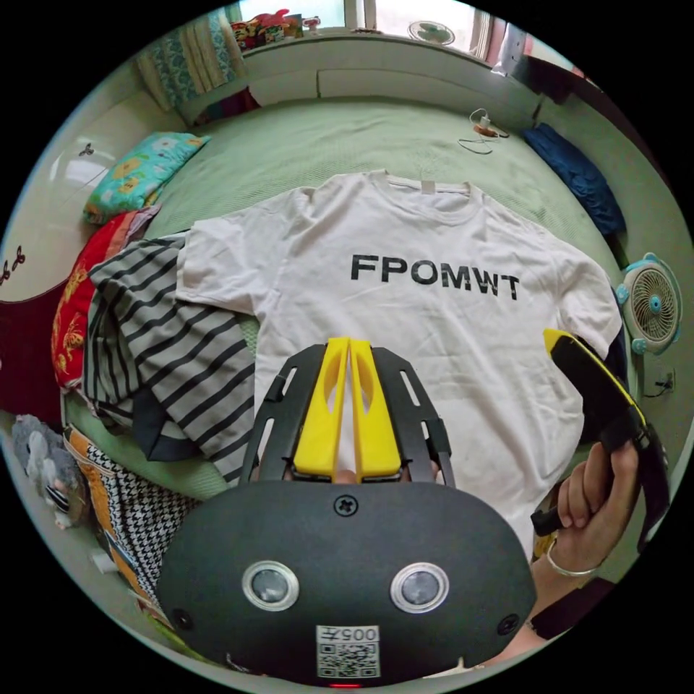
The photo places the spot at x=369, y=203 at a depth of 32.6 cm.
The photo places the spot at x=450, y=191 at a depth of 33.6 cm.
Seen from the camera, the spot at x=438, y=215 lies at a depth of 31.7 cm.
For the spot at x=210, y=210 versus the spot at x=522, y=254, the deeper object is the spot at x=210, y=210.
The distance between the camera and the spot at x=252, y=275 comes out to 29.8 cm.
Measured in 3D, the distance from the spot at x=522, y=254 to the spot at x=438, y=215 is 18.6 cm.
